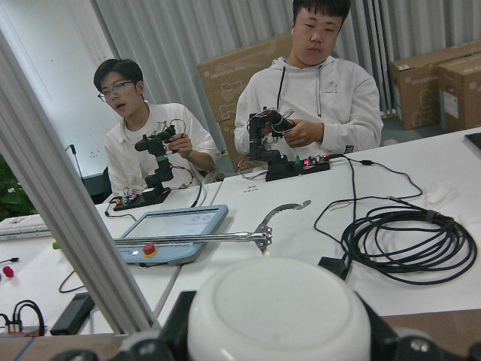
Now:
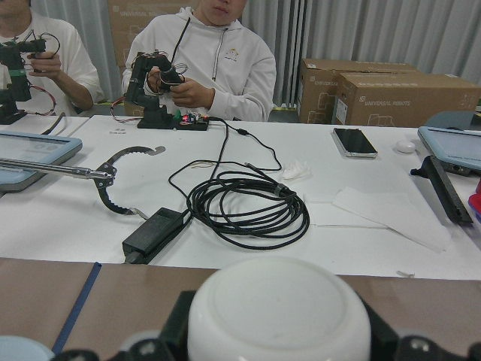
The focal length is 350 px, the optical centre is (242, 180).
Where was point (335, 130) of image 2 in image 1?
[467, 137]
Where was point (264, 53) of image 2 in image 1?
[362, 76]
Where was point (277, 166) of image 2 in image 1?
[417, 191]
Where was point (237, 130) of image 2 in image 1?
[361, 162]
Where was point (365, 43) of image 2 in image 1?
[458, 26]
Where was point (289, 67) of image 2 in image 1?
[378, 75]
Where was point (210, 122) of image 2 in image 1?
[331, 160]
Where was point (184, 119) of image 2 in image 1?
[306, 163]
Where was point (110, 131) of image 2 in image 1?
[243, 190]
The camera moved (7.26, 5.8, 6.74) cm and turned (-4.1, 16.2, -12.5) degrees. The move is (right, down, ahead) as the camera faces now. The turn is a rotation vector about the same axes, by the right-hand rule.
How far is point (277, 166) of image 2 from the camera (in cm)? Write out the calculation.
In image 1: (417, 191)
Lens distortion: small
Without the rotation = (417, 191) rotated by (4.1, -16.2, 12.5) degrees = (303, 190)
Disparity in x = 303 - 277 = 26 px
Pixels from centre = 303 - 242 = 61 px
Depth = (focal length * move right - pixels from centre * move ahead) / disparity = (350 * 7.26 - 61 * 6.74) / 26 = (2541 - 411.14) / 26 = 2129.86 / 26 = 81.9 cm
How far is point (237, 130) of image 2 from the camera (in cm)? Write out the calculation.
In image 1: (361, 162)
Lens distortion: small
Without the rotation = (361, 162) rotated by (4.1, -16.2, 12.5) degrees = (262, 153)
Disparity in x = 262 - 237 = 25 px
Pixels from centre = 262 - 242 = 20 px
Depth = (focal length * move right - pixels from centre * move ahead) / disparity = (350 * 7.26 - 20 * 6.74) / 25 = (2541 - 134.8) / 25 = 2406.2 / 25 = 96.2 cm
